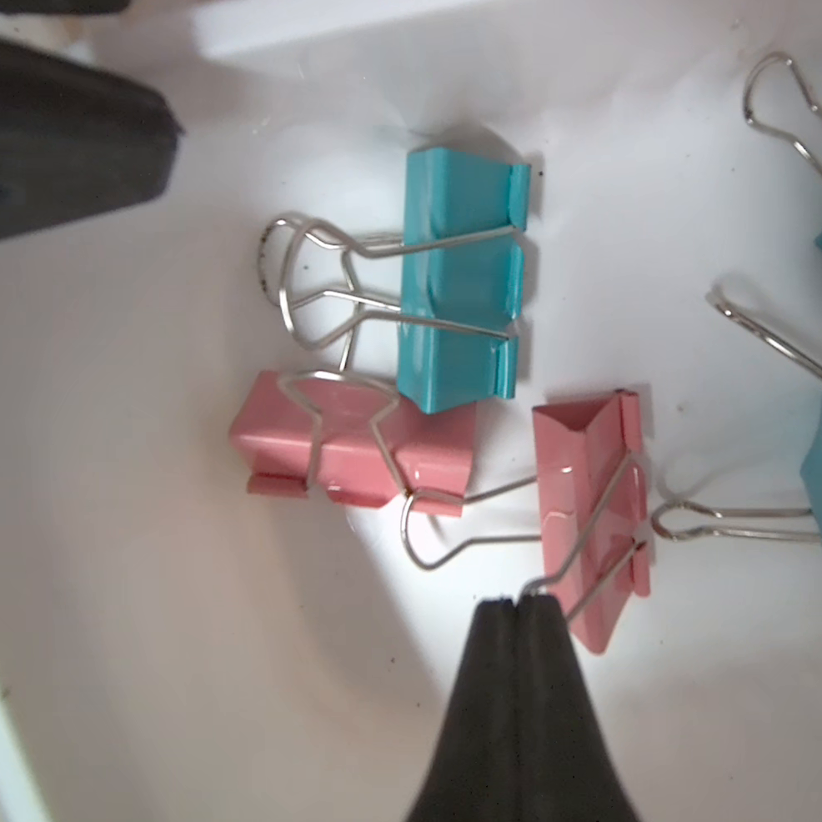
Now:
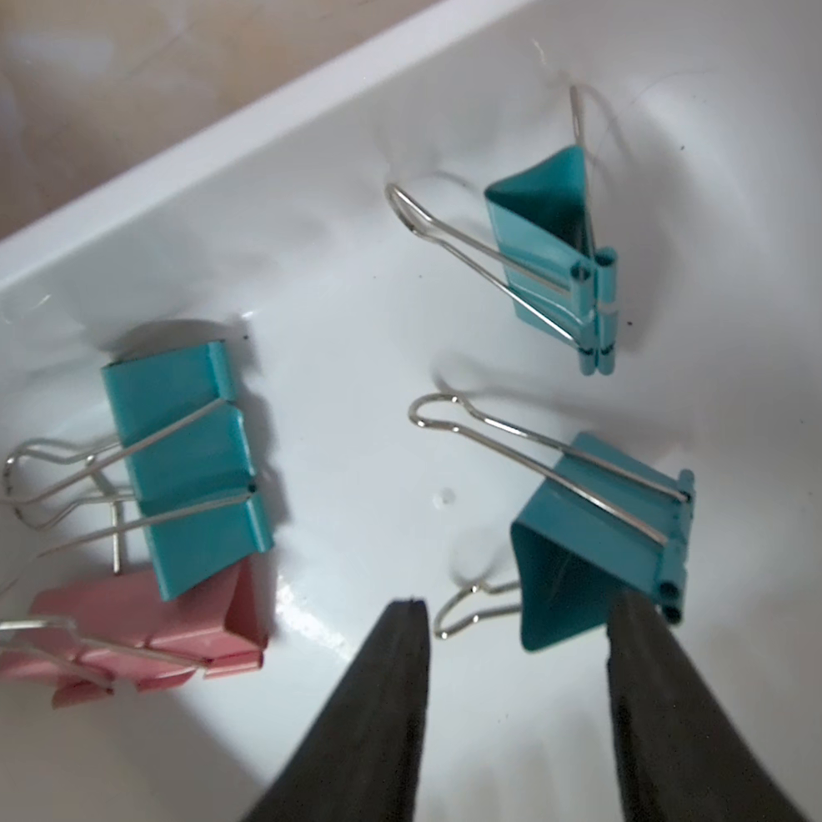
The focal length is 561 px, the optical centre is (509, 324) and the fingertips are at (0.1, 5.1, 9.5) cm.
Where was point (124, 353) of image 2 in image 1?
[438, 143]
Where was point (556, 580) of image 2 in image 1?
out of view
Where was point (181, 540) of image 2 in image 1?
[450, 356]
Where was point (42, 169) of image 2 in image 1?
out of view
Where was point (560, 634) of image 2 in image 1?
out of view
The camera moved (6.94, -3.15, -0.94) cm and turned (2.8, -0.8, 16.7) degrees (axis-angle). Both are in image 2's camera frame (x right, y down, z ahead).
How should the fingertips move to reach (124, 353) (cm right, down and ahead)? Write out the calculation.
In image 1: (438, 143)
Lens distortion: small
Without the rotation = (438, 143) rotated by (-2.8, 0.8, -16.7) degrees = (402, 199)
Shift in x = 402 - 124 = 278 px
Pixels from centre = 402 - 509 = -107 px
Depth = (focal length * move right - pixels from centre * move ahead) / shift = (561 * 6.94 - (-107) * (-0.94)) / 278 = (3893.34 - 100.58) / 278 = 3792.76 / 278 = 13.6 cm
Right of the camera = (x - centre x) * depth / focal length = (124 - 509) * 13.6 / 561 = -9.3 cm
Down from the camera = (y - centre y) * depth / focal length = (353 - 324) * 13.6 / 561 = 0.7 cm
Offset = (right, down, depth) - fingertips = (-9.3, 0.7, 13.6) - (0.1, 5.1, 9.5) = (-9.4, -4.4, 4.1) cm
Between the fingers? no
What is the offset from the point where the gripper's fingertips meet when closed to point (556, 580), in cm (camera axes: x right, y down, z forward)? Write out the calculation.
In image 1: out of view, so can't triangulate
Depth by eye ~ 11.2 cm
Right of the camera ~ 0.9 cm
Down from the camera ~ 4.8 cm
Offset = (right, down, depth) - fingertips = (0.9, 4.8, 11.2) - (0.1, 5.1, 9.5) = (0.8, -0.3, 1.7) cm
Between the fingers? no
